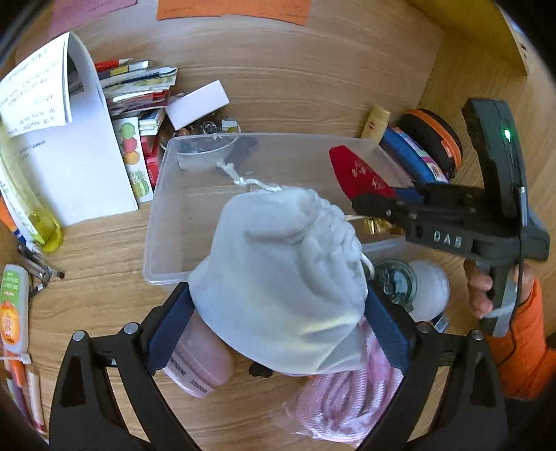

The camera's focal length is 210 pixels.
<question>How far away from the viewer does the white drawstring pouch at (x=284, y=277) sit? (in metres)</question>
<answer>The depth is 0.092 m.</answer>
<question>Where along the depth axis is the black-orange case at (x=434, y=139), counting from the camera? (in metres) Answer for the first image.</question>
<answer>0.300 m, roughly.</answer>
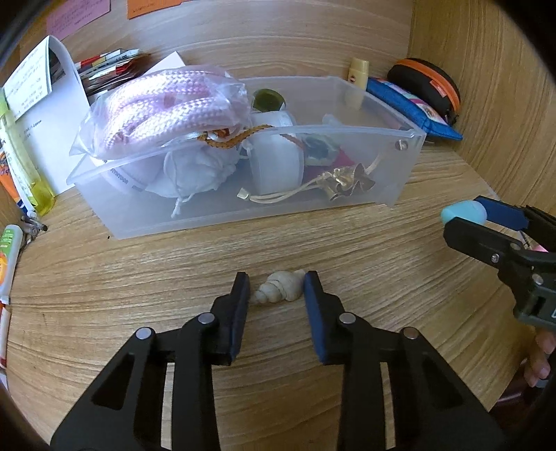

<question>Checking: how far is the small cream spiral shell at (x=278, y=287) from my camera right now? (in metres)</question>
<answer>Looks like 0.121 m.</answer>
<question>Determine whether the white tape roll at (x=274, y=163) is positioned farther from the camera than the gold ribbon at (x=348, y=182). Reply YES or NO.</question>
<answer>NO</answer>
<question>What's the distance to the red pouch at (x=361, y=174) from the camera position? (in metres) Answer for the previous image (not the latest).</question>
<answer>0.182 m or so.</answer>
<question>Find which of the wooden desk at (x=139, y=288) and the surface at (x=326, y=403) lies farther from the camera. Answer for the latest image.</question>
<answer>I'd go with the wooden desk at (x=139, y=288).</answer>
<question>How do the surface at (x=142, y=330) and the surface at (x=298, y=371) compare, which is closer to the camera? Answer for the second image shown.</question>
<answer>The nearer one is the surface at (x=142, y=330).</answer>
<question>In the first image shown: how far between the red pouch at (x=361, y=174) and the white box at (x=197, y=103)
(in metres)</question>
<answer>Straight line: 0.193 m.</answer>
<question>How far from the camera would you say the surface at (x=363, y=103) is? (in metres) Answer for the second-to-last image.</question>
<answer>0.346 m from the camera.</answer>
